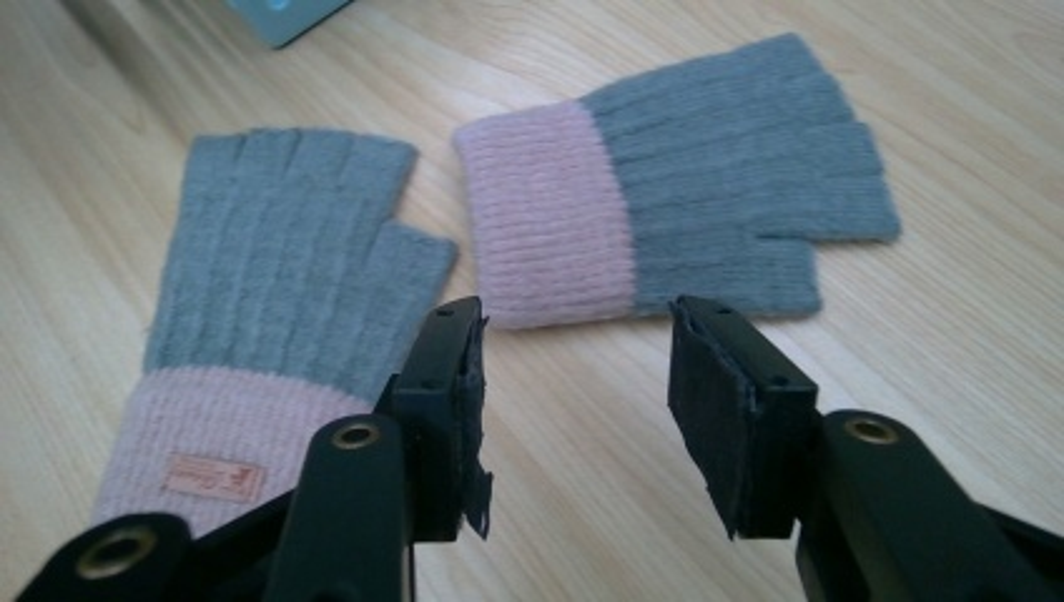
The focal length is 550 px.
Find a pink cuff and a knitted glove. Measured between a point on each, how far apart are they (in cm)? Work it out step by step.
Pink cuff: pixel (553, 232), depth ≈ 18.3 cm
Knitted glove: pixel (658, 189), depth ≈ 19.1 cm
Gap across the image ≈ 4.1 cm
Depth gap = 19.1 - 18.3 = 0.8 cm
Distance = √(gap across the image² + depth gap²) = √(4.1² + 0.8²) = 4.2 cm
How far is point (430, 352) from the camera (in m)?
0.083
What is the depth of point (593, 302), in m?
0.181
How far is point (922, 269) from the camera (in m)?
0.191
